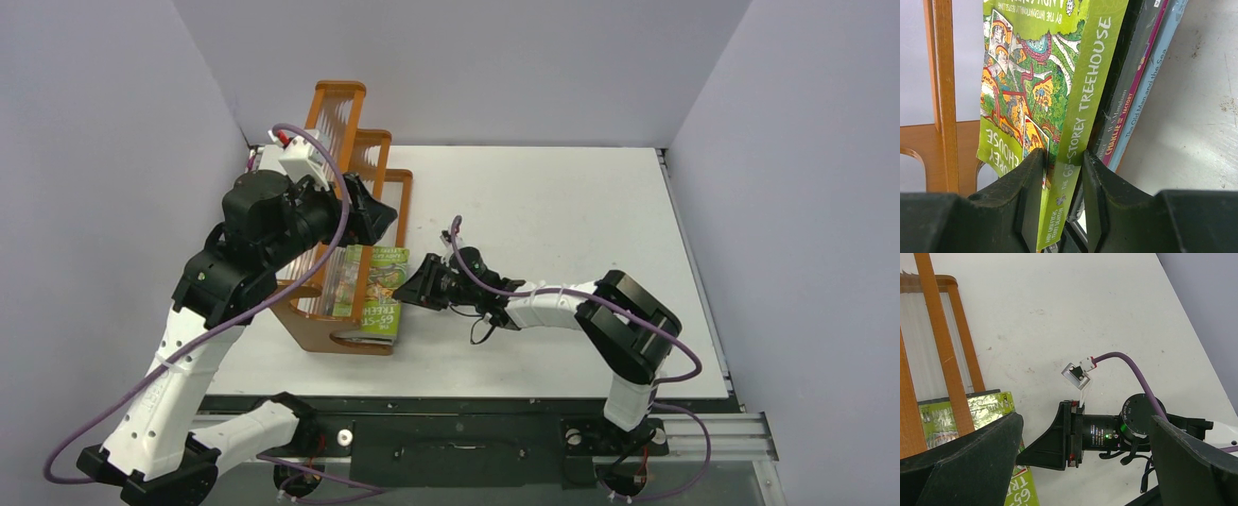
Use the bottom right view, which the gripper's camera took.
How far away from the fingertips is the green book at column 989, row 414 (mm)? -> approx. 281 mm
